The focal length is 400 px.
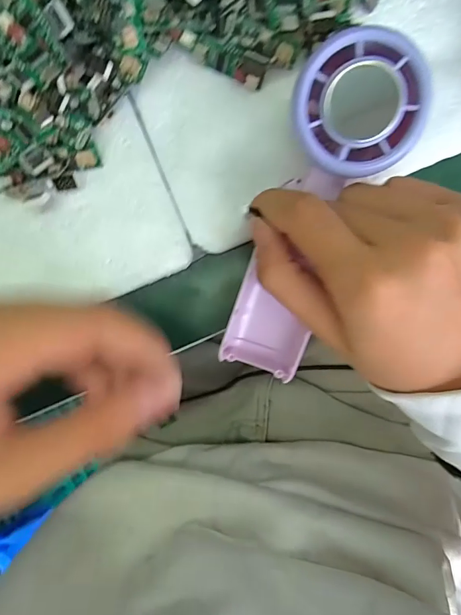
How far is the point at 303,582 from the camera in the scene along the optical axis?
0.241m

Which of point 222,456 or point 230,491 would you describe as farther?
point 222,456

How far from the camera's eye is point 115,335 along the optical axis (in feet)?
0.487

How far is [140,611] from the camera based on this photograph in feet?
0.738

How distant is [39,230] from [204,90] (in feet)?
0.393

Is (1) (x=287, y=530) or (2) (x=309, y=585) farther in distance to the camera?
(1) (x=287, y=530)

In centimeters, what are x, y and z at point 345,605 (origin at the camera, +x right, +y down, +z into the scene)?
(6.6, 17.2, 23.3)

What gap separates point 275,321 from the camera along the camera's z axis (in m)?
0.225

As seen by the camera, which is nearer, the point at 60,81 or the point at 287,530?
the point at 60,81

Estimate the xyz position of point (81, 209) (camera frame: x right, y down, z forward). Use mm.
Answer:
(-83, -54, 223)

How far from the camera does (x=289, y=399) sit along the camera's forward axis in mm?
338

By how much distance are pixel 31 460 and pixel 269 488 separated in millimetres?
183

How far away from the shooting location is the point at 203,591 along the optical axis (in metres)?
0.231

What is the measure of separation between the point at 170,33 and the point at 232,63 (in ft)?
0.116

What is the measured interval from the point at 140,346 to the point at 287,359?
10.3 cm

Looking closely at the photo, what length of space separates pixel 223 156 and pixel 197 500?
227 mm

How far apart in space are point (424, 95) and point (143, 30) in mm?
143

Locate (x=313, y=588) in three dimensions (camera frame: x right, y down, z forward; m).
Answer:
(0.049, 0.166, 0.238)

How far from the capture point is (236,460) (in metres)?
0.314

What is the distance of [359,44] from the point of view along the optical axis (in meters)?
0.159

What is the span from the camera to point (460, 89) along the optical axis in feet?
0.702

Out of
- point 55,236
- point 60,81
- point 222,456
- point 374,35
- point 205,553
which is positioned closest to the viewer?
point 374,35

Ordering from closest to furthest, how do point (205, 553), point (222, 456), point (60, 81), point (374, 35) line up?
point (374, 35)
point (60, 81)
point (205, 553)
point (222, 456)
